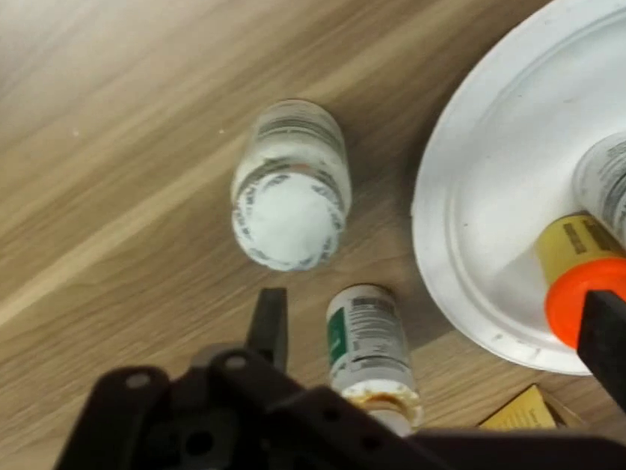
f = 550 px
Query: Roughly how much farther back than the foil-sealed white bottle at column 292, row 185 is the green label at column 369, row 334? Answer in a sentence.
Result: The extra depth of the green label at column 369, row 334 over the foil-sealed white bottle at column 292, row 185 is 80 mm.
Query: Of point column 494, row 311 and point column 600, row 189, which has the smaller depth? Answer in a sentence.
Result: Looking at point column 494, row 311 and point column 600, row 189, what sits nearer the lens is point column 600, row 189.
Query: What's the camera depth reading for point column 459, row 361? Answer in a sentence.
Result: Point column 459, row 361 lies at roughly 331 mm from the camera.
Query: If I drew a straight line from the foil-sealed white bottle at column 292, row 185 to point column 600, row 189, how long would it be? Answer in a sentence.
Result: The distance of the foil-sealed white bottle at column 292, row 185 from point column 600, row 189 is about 153 mm.
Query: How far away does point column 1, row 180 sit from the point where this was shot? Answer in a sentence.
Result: Point column 1, row 180 appears at a camera distance of 276 mm.
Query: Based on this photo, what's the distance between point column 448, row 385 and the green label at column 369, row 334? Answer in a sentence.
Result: The green label at column 369, row 334 lies at a distance from point column 448, row 385 of about 106 mm.
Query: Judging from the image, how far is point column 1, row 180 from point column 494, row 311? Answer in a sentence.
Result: Between point column 1, row 180 and point column 494, row 311, the distance is 262 mm.
